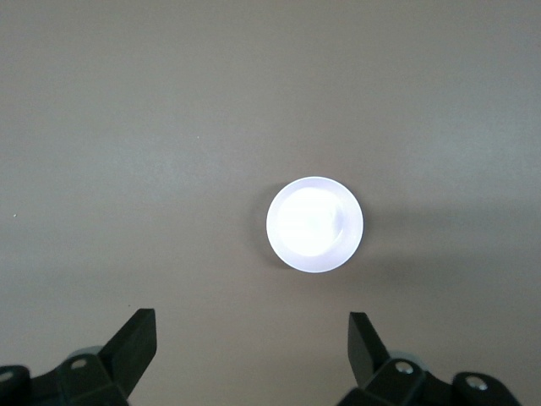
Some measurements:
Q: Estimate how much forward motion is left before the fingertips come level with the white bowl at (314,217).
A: Roughly 11.1in.
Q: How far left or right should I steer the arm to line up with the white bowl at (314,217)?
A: My estimate is 2.6in right.
